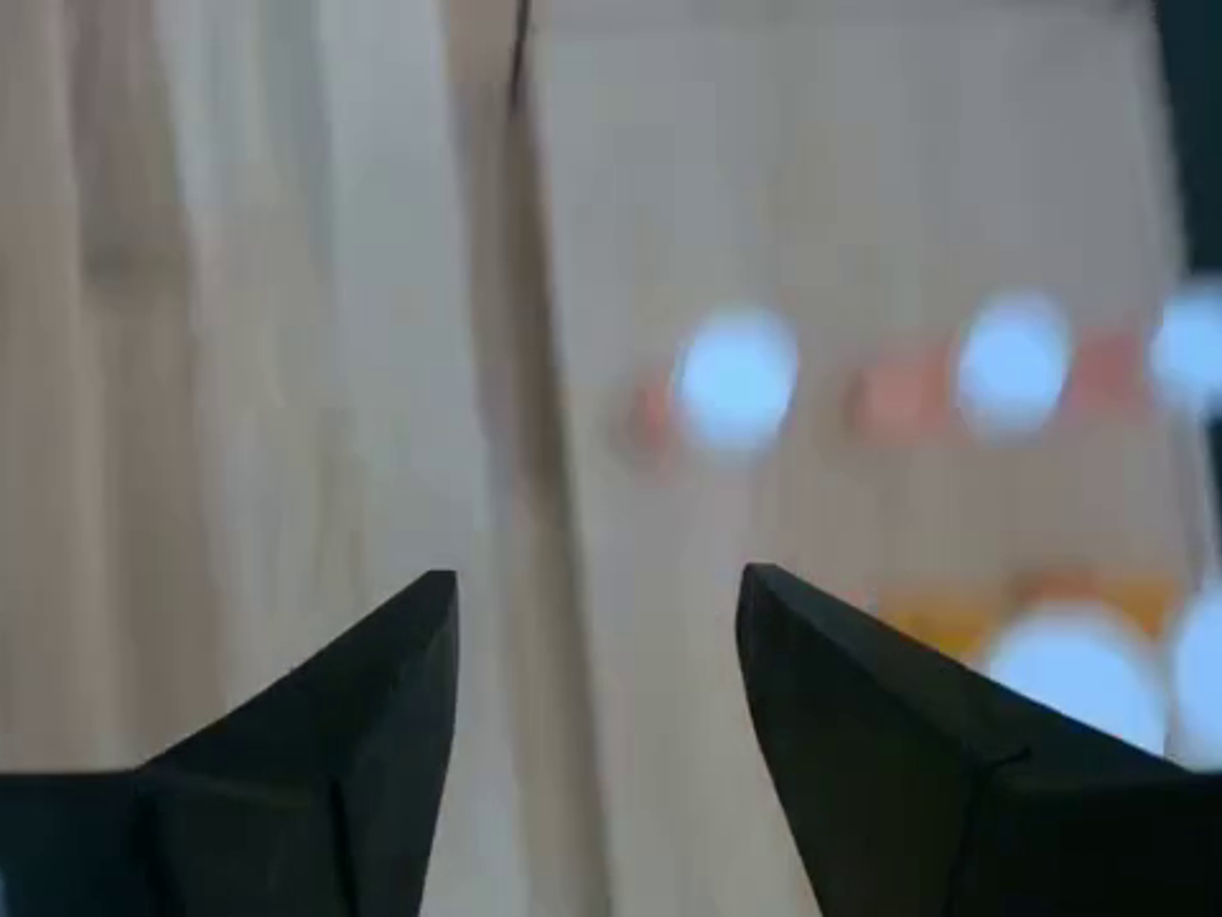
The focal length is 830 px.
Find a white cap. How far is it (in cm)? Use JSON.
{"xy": [1011, 368], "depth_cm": 19.3}
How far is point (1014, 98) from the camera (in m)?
0.27
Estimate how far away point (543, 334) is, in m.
0.29
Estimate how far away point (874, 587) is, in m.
0.25
